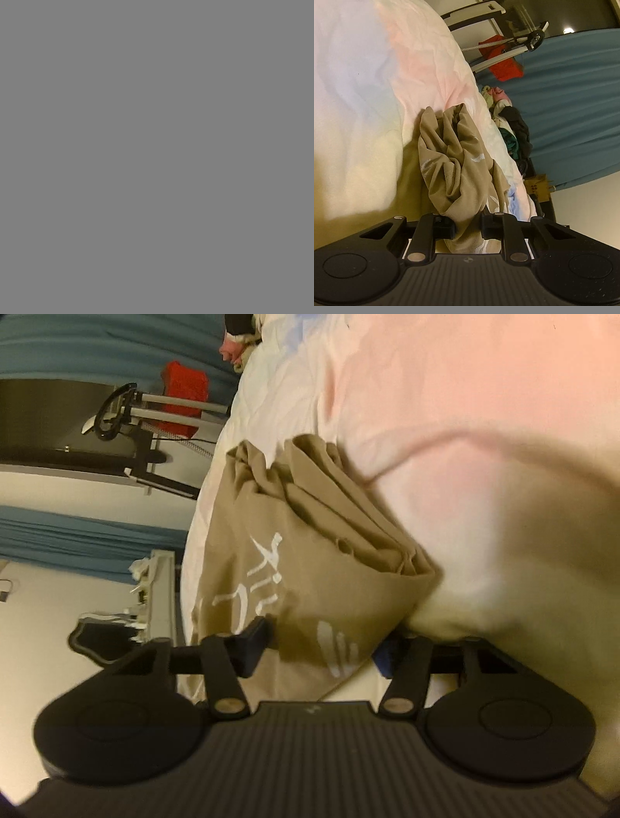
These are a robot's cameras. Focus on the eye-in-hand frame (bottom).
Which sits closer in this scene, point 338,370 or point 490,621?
point 490,621

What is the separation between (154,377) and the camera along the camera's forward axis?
3.510 ft

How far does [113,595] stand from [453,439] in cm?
217.7

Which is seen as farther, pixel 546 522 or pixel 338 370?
pixel 338 370

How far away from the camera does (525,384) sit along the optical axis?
77 mm

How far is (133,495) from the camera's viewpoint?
156.9 cm

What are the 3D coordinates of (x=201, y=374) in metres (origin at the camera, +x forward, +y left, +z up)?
(0.907, 0.449, 0.715)

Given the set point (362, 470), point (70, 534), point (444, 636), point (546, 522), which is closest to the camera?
point (546, 522)

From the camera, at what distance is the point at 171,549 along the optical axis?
1812 millimetres

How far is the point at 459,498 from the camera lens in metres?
0.11

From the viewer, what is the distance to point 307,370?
0.25m

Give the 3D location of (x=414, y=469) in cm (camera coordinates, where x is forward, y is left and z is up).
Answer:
(13.0, -4.8, 4.2)

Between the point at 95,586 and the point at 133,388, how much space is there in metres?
1.44

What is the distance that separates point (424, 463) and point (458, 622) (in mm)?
74

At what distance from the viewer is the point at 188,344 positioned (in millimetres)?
1036

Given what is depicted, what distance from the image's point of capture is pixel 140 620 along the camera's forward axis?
1.51 m

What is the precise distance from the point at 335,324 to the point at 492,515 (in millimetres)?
246

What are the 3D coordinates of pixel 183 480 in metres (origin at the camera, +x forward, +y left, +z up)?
(1.599, 0.807, 0.472)

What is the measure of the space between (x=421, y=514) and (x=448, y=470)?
2.5 cm

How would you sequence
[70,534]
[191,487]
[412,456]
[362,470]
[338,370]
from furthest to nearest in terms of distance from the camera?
[70,534]
[191,487]
[338,370]
[362,470]
[412,456]

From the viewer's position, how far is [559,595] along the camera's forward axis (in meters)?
0.07

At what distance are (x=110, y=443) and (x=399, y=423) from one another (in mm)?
1934

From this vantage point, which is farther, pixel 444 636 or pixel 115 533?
pixel 115 533
